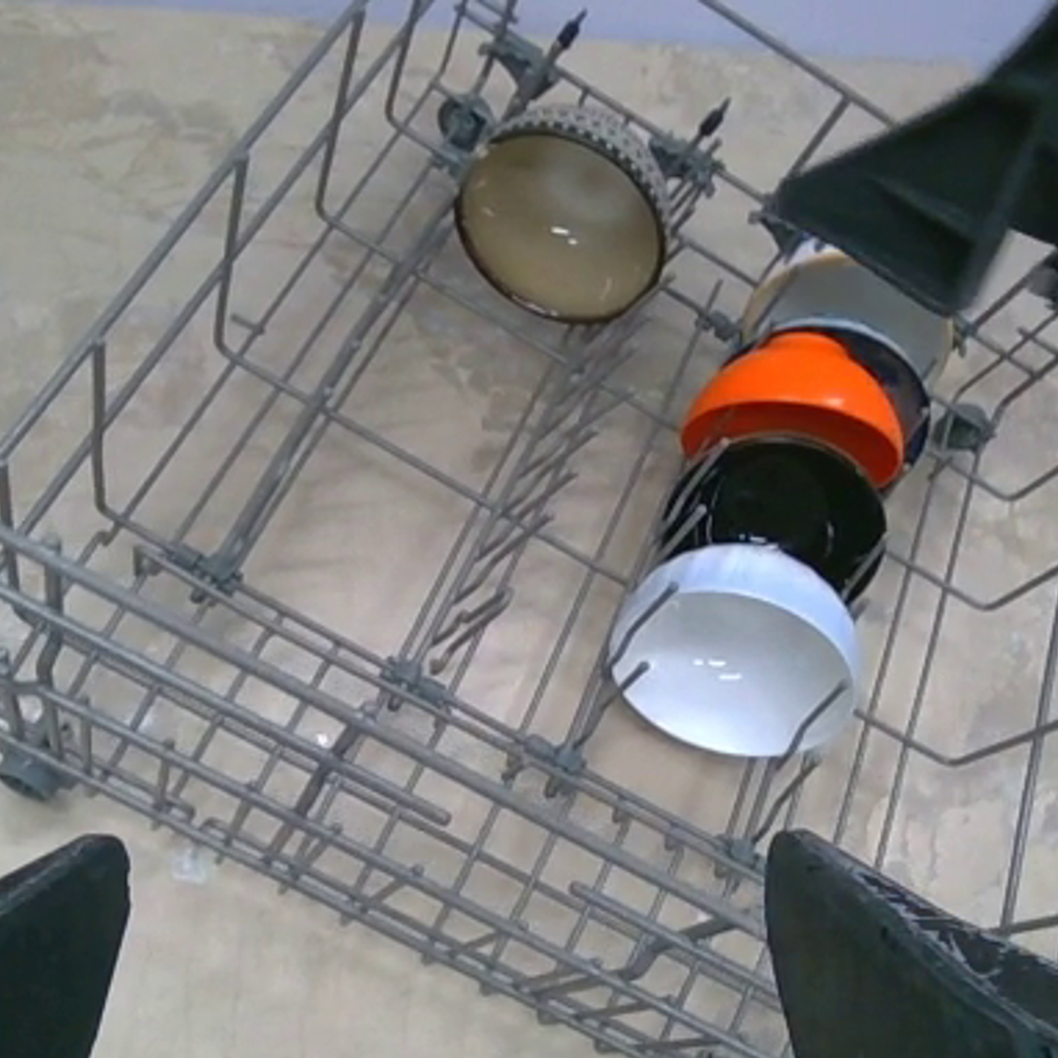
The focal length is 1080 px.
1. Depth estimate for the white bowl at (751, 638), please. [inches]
approx. 20.0 in
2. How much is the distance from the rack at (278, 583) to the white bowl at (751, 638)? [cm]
approx. 23.4 cm
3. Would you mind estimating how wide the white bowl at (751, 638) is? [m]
approx. 0.116 m
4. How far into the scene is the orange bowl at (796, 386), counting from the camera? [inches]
approx. 20.2 in
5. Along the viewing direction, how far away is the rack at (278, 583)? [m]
approx. 0.541 m
